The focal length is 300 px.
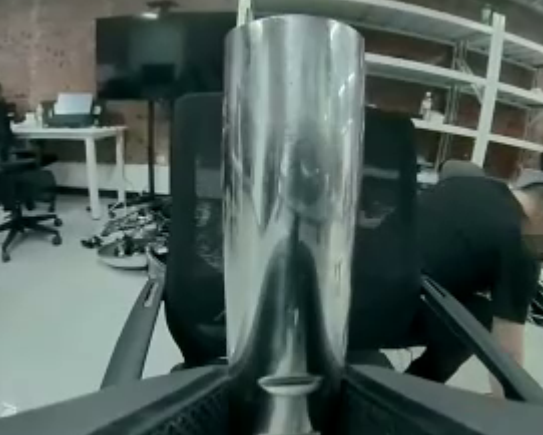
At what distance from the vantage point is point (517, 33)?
2473mm

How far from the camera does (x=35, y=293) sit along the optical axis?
1.48 m

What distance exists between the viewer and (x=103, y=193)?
10.273 ft

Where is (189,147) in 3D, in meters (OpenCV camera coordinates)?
(-0.149, -0.127, 0.535)

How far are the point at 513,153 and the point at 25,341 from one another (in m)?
4.41

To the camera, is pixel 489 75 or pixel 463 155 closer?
pixel 489 75

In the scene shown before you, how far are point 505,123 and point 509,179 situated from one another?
640 millimetres

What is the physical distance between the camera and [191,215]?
52.4 centimetres

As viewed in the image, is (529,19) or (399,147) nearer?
(399,147)

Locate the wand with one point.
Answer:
(293,191)

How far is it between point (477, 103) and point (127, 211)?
11.922 feet

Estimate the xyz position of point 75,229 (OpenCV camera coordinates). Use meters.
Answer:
(-1.645, 0.099, 2.313)

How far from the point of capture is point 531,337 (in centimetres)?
138.2

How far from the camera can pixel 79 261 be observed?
6.126 feet

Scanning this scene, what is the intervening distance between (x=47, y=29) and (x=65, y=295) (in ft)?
10.00

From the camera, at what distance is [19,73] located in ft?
9.02

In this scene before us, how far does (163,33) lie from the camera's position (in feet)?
7.42

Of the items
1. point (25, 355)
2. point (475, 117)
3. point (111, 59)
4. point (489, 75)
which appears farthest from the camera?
point (475, 117)
